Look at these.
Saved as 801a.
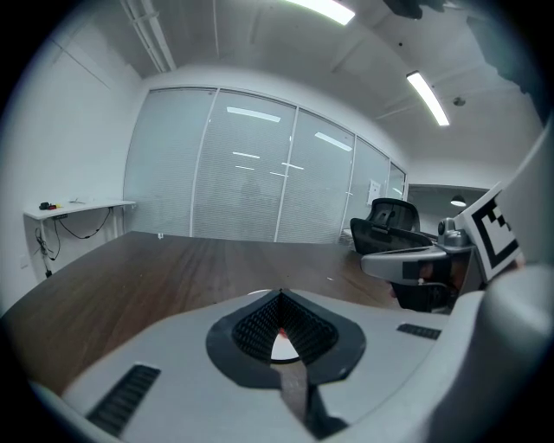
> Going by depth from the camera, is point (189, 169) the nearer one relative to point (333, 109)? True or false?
True.
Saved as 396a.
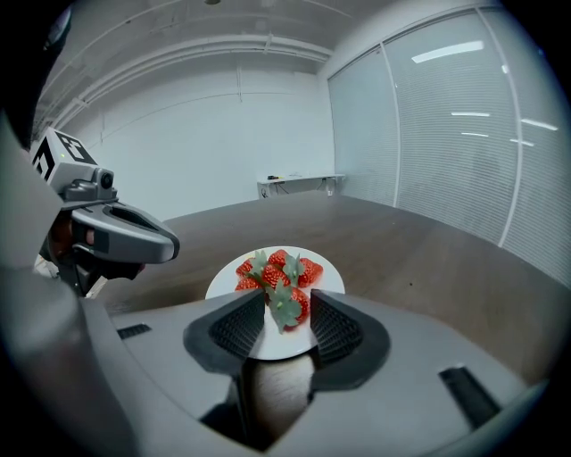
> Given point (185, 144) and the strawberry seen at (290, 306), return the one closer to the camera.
strawberry seen at (290, 306)
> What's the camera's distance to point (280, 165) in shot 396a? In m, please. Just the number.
2.00
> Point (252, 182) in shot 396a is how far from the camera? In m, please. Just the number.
2.01
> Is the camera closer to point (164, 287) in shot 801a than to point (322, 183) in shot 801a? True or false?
True.
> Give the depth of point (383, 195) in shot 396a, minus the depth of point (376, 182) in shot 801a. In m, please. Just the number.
-0.70
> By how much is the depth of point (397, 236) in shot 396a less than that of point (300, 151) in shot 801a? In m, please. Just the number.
1.37
